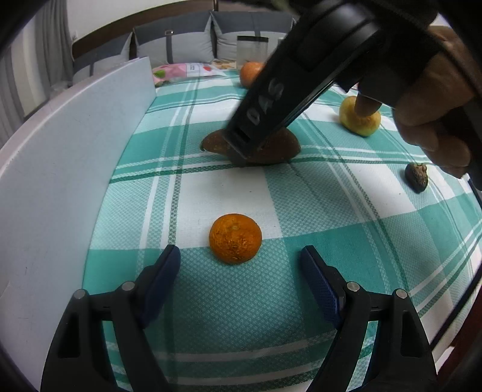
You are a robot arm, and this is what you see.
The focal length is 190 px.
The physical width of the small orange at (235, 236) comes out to three centimetres.
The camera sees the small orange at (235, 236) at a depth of ten centimetres.
